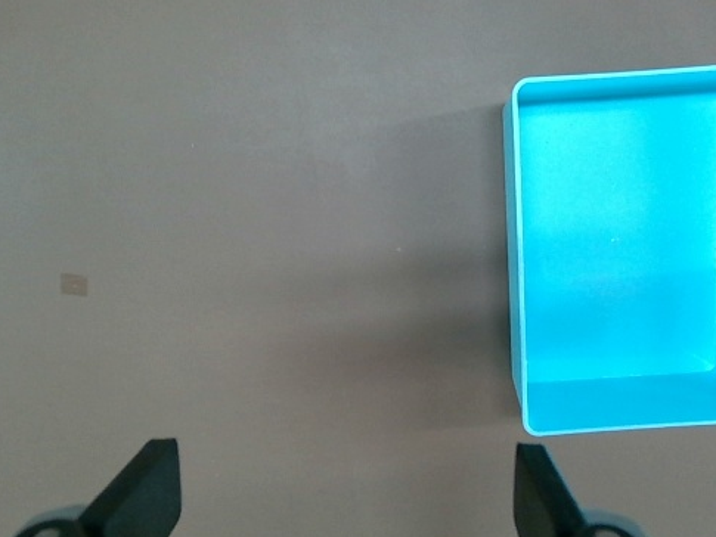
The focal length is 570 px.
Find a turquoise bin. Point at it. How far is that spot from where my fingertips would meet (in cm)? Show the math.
Where the fingertips would meet: at (352, 458), depth ≈ 16.4 cm
Turquoise bin: at (650, 180), depth ≈ 56.8 cm
Ahead = object depth − fingertip depth = 56.8 − 16.4 = 40.4 cm
Right of the fingertips ≈ 27.0 cm
Down from the fingertips ≈ -12.9 cm
Straight-line distance = √(ahead² + right² + down²) = √(40.4² + 27.0² + (-12.9)²) = 50.3 cm
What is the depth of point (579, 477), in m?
0.624
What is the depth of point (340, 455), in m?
0.630
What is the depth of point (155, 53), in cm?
56.8
